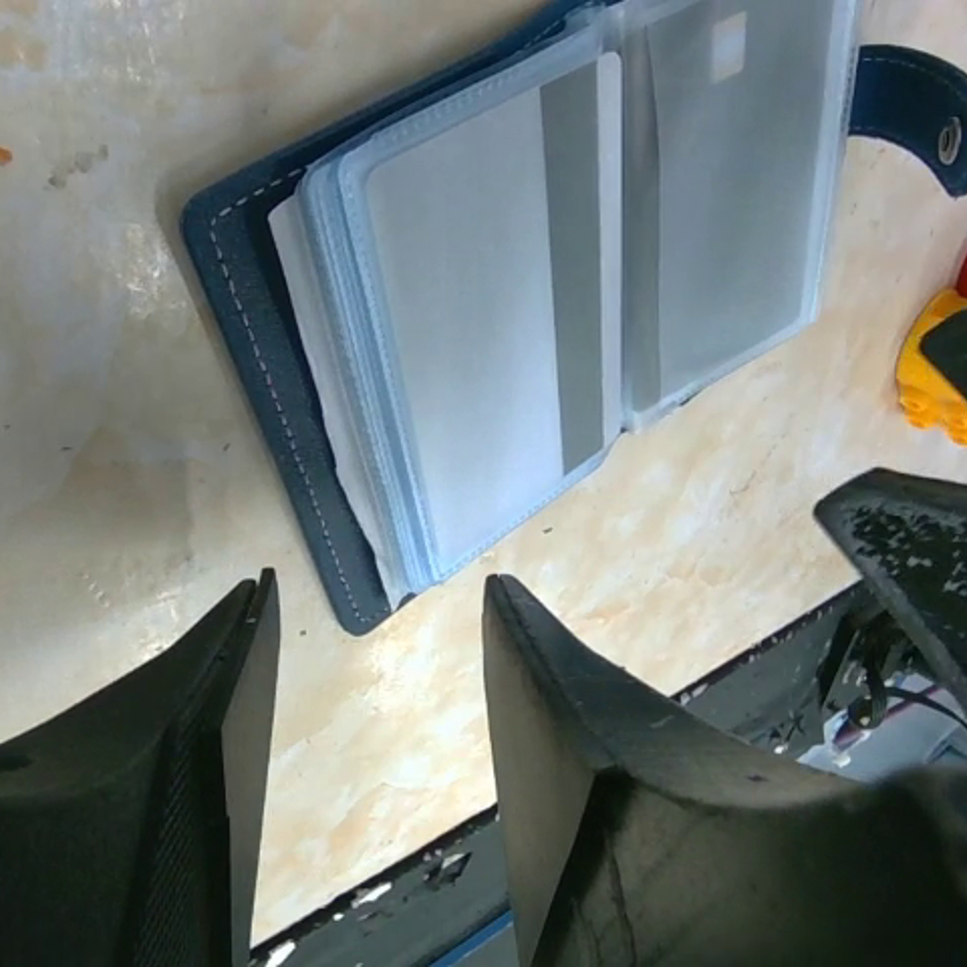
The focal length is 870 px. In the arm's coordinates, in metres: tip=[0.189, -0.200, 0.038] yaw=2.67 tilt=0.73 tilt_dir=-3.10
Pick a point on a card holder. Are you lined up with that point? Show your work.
Card holder: at (444, 401)
Going straight down, the gripper lands at: (302, 535)
Gap right in the picture ≈ 0.026 m
Gap up in the picture ≈ 0.024 m
Picture right, in the arm's axes = (cos(yaw), sin(yaw)) = (cos(2.67), sin(2.67)) = (-0.891, 0.454)
Picture up, in the arm's axes = (-sin(yaw), cos(yaw)) = (-0.454, -0.891)
Move = gap right × picture right + gap up × picture up = 0.026 × (-0.891, 0.454) + 0.024 × (-0.454, -0.891) = (-0.034, -0.010) m
New position = tip + move = (0.189, -0.200) + (-0.034, -0.010) = (0.155, -0.210) m
Distance to move = √((-0.034)² + (-0.010)²) = 0.035 m
Lined up (within 0.02 m)? 0.035 ≥ 0.02, so no
